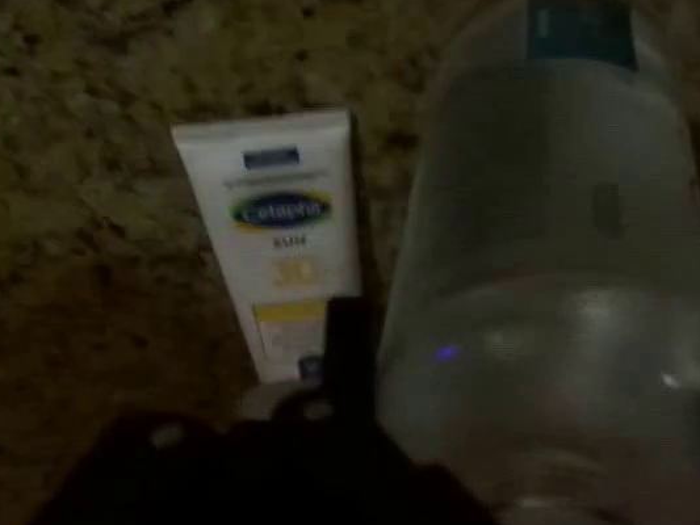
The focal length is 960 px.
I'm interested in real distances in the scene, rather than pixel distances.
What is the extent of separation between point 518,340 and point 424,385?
16mm

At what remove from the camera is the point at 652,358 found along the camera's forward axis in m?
0.14

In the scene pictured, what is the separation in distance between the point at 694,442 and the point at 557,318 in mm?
26

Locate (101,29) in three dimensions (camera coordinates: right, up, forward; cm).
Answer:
(-7.6, 7.2, 29.7)

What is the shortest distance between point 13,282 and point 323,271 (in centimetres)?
12.6

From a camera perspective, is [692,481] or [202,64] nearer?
[692,481]

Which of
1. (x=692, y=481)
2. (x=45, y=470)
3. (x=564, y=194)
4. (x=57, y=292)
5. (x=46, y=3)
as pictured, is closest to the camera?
(x=692, y=481)

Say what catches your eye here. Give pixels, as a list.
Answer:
- clear bottle [564,172]

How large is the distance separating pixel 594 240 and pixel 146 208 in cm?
23.2

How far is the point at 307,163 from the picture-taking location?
0.33 m

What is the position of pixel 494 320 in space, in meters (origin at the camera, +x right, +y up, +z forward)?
(0.022, -0.009, 0.144)

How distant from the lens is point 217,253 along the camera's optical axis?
0.35 m

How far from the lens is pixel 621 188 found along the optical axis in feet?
0.54

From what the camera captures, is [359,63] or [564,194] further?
[359,63]

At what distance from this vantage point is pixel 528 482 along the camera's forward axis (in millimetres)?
138

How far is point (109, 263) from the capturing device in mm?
376

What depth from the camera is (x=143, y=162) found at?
1.108 ft

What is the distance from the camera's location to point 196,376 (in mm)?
433
